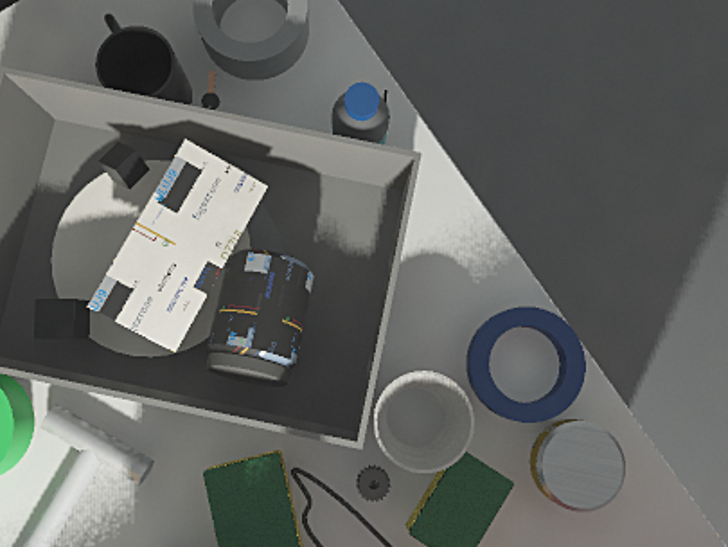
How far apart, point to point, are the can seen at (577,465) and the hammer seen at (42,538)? 510 mm.
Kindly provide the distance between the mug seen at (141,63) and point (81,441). 386 mm.
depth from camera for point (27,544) 681 mm.
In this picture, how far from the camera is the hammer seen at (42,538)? 680 mm.
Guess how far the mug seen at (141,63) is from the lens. 763 mm.
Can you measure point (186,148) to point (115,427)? 286 mm.
